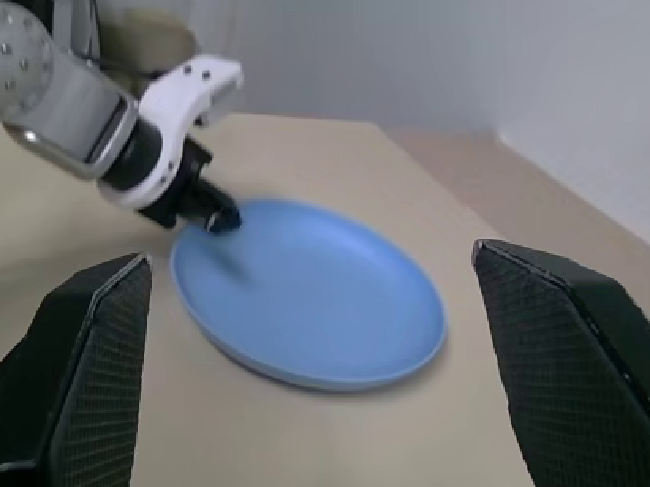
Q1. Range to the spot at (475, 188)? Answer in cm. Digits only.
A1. 71.9

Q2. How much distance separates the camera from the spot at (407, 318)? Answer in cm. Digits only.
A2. 45.4

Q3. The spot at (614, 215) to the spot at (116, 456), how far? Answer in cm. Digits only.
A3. 77.0

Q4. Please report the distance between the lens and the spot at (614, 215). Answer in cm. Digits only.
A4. 75.5

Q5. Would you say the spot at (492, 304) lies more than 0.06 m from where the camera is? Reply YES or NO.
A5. YES.

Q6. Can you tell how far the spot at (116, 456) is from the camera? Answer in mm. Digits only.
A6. 76

